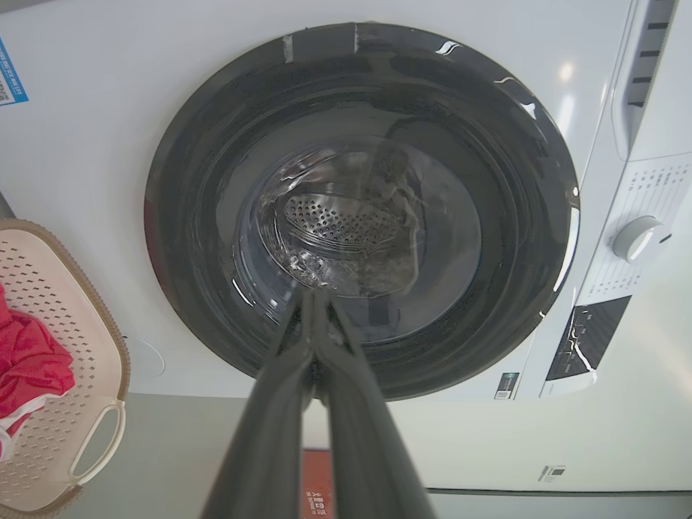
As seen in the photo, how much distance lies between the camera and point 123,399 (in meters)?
0.49

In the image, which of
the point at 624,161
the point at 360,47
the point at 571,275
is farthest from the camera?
the point at 571,275

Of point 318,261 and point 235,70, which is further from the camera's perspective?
point 318,261

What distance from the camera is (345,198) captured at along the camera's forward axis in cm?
44.7

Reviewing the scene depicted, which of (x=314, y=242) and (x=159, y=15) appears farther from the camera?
(x=314, y=242)

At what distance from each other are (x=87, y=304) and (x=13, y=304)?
9.4cm

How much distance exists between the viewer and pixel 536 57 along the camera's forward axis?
32.3 cm

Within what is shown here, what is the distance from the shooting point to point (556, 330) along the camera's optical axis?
0.52 metres

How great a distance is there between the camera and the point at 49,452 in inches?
16.65

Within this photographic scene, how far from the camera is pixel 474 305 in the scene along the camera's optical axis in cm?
47.0

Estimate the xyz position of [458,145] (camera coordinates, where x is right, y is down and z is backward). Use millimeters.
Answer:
(109, -111, -360)

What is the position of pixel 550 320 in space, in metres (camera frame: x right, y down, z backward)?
(0.271, 0.081, -0.509)

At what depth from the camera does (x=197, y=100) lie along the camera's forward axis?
327 mm

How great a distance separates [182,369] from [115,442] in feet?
0.56

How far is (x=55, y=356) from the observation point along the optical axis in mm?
435

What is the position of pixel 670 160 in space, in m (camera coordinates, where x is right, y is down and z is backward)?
(0.326, -0.100, -0.376)

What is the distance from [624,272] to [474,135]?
28.3 cm

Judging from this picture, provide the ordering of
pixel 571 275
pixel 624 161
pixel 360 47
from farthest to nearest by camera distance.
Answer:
pixel 571 275, pixel 624 161, pixel 360 47

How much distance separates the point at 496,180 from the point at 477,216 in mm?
54

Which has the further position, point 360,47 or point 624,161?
point 624,161

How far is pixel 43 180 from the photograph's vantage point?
41.0cm

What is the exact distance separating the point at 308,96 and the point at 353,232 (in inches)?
7.65

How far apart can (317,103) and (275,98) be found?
0.131ft
